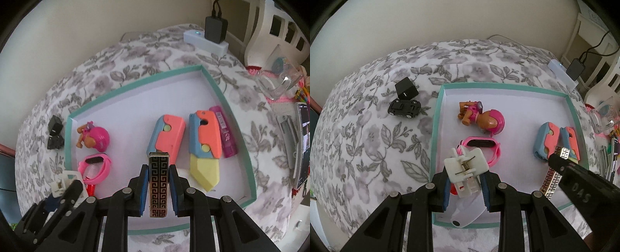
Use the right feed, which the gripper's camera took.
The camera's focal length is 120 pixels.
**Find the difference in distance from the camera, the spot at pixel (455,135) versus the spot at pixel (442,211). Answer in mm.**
137 mm.

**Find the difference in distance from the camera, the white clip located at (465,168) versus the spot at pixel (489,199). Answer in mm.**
34 mm.

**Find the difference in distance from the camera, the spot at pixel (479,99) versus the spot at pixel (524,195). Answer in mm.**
157 mm.

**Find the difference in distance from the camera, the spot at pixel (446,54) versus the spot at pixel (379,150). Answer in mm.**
101 mm.

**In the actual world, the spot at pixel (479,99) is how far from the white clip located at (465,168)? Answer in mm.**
My estimate is 158 mm.

